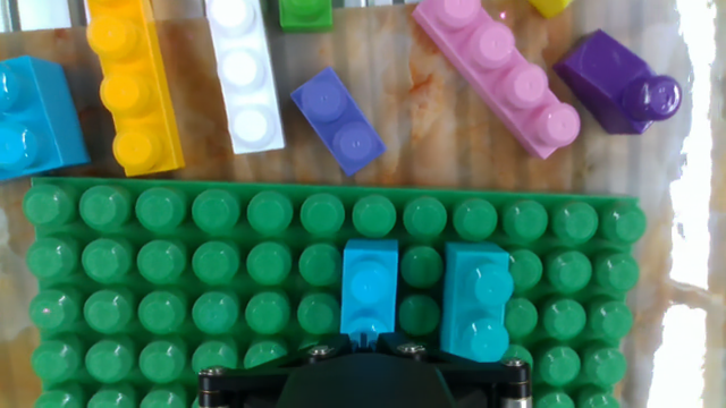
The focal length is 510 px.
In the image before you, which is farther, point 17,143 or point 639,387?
point 639,387

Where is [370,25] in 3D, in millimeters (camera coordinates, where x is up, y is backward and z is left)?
(121, -334, -2)

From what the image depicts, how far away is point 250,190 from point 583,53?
0.23 meters

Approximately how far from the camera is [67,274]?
311mm

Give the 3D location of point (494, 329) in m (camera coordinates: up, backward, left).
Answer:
(-0.067, -0.293, -0.072)

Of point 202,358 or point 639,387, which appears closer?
point 202,358

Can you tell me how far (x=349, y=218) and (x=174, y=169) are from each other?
0.397 ft

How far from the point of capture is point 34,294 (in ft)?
1.12

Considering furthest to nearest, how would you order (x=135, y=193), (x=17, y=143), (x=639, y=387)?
(x=639, y=387) → (x=135, y=193) → (x=17, y=143)

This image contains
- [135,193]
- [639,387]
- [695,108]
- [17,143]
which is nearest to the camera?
[17,143]

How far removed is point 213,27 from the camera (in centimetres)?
29.5

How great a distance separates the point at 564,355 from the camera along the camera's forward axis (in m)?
0.34

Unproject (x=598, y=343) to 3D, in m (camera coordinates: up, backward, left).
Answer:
(-0.089, -0.344, -0.155)

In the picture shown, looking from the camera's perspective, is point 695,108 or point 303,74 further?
point 695,108

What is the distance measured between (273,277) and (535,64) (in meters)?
0.22

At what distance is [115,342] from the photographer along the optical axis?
319 mm

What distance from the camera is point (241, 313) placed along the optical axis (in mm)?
328

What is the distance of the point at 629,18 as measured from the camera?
0.35m

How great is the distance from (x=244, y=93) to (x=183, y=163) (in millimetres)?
67

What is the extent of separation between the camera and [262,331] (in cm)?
31.8

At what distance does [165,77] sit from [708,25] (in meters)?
0.37

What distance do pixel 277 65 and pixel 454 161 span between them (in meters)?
0.13

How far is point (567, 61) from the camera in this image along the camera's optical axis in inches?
12.90
